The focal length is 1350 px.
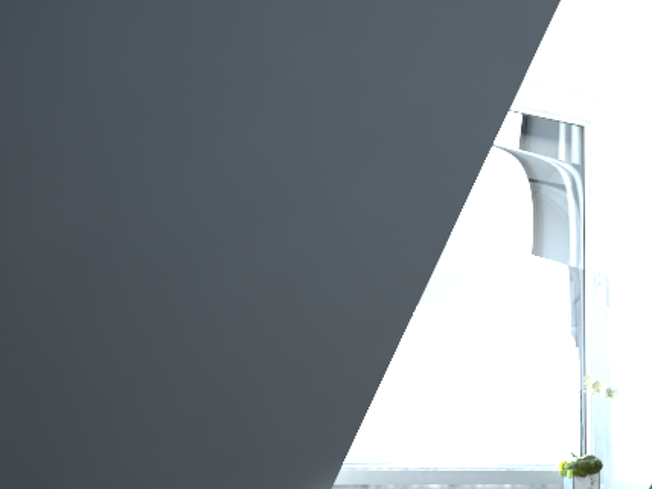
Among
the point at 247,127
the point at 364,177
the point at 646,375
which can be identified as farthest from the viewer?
the point at 646,375

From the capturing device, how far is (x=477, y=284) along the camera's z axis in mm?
21216

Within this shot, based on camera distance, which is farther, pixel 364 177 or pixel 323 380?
pixel 323 380

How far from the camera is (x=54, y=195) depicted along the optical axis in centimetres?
336

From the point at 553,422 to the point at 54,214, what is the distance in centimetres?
1837

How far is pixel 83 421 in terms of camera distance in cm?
378

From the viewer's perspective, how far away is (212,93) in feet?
11.0

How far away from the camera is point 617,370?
5.30m

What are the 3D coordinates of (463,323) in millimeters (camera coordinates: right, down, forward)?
(2161, 1243, 21103)

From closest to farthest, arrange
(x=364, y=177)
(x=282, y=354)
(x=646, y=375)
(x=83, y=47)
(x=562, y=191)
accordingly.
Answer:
(x=83, y=47) < (x=364, y=177) < (x=282, y=354) < (x=646, y=375) < (x=562, y=191)

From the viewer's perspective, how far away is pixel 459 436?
68.0 feet

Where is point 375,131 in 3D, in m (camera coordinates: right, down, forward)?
(0.13, -0.30, 3.62)

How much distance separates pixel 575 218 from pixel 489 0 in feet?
25.0

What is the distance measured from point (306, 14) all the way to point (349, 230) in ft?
2.25

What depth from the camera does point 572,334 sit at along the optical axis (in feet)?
70.1

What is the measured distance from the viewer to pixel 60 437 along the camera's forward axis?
3.79 meters

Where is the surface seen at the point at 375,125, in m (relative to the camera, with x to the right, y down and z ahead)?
(0.13, -0.31, 3.61)

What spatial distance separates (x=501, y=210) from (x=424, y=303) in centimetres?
1032

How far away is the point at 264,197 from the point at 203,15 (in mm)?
557

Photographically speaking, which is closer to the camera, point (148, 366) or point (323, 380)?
point (148, 366)

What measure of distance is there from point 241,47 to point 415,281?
988mm

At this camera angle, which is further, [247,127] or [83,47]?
[247,127]

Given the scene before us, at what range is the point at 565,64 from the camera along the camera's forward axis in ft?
16.7
